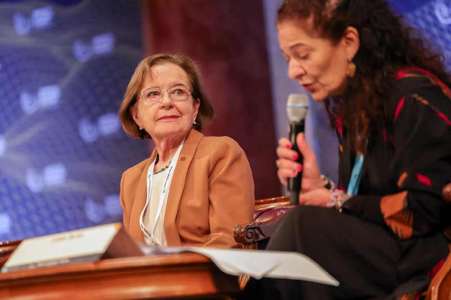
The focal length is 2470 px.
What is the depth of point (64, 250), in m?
5.843
